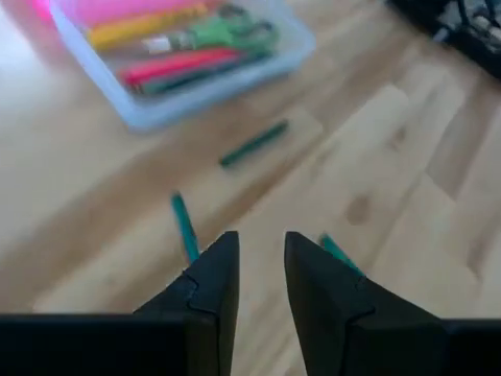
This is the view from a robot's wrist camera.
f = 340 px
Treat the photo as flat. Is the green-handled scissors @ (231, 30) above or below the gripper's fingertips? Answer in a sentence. The green-handled scissors @ (231, 30) appears above the gripper's fingertips in the photo.
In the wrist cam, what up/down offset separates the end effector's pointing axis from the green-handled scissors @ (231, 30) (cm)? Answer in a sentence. In the wrist camera image, the vertical offset of the green-handled scissors @ (231, 30) from the gripper's pointing line is 9.2 centimeters up.
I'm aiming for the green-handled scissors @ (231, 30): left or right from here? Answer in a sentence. The green-handled scissors @ (231, 30) are positioned to the gripper's left.
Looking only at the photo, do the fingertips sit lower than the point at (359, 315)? No.
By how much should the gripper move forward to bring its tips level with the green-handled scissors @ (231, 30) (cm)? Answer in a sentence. The forward distance from the fingertips along the gripper's pointing direction to the green-handled scissors @ (231, 30) is 28.8 centimeters.
